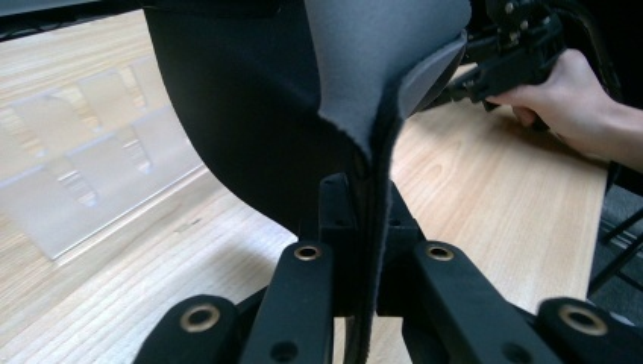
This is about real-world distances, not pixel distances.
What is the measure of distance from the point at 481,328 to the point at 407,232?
0.096 feet

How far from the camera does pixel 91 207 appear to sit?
20.9 cm

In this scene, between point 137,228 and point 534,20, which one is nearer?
point 137,228

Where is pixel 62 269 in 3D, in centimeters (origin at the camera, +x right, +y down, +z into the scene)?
(-16.4, 5.4, 20.4)

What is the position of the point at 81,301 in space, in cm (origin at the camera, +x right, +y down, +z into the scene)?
(-14.4, 7.0, 19.2)

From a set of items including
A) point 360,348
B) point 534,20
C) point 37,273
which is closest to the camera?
point 360,348

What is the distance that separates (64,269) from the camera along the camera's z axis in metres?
0.204

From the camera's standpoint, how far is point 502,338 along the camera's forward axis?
49 millimetres

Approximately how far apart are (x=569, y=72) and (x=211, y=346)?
360 millimetres

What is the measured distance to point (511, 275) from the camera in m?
0.238

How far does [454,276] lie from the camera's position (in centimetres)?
6.4

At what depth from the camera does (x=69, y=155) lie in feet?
0.593

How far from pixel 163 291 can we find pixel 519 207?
0.943ft

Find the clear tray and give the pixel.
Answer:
(84, 152)

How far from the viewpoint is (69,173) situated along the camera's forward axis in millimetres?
186

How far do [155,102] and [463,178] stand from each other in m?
0.282

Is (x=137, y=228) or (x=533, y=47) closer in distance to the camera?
(x=137, y=228)

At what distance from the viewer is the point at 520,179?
1.015ft
